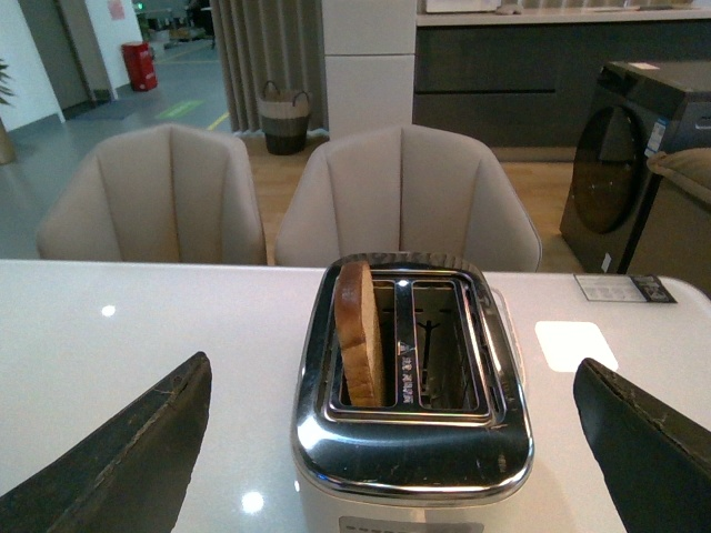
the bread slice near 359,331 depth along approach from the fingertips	0.161 m
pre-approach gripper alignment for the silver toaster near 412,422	right: 0.027 m / down: 0.146 m
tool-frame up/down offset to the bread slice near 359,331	down: 0.114 m
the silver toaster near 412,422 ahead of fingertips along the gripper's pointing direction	0.112 m
